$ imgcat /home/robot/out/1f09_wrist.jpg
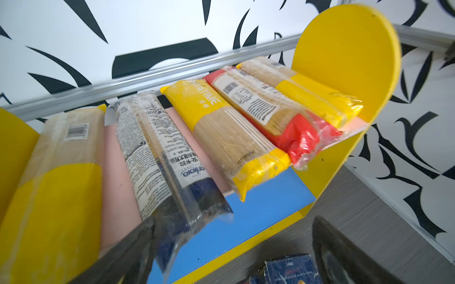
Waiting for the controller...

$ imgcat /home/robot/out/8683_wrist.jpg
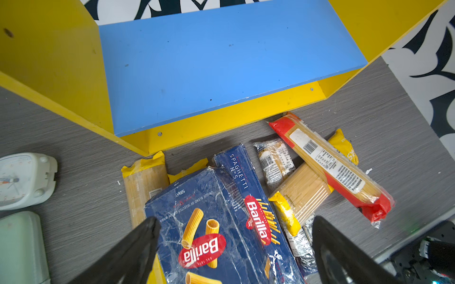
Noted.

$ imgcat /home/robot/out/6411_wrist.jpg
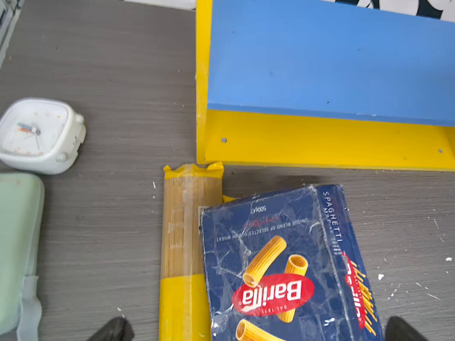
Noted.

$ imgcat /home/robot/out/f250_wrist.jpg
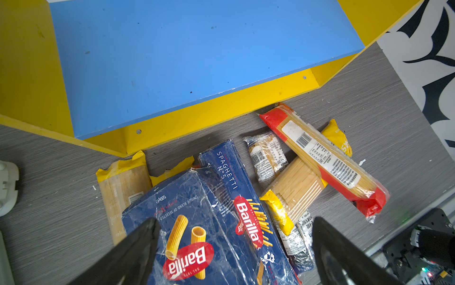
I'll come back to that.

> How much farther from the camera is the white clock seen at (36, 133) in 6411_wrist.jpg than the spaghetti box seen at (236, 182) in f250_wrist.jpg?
64 millimeters
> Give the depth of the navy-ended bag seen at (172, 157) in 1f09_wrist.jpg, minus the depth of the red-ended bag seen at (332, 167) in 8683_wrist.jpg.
-141 millimeters
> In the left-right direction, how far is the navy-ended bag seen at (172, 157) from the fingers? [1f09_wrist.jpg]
Left by 71 millimeters
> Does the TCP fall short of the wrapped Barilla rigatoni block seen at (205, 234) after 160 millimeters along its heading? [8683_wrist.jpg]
No
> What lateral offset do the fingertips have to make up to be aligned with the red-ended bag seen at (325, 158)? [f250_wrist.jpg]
Right by 184 millimeters
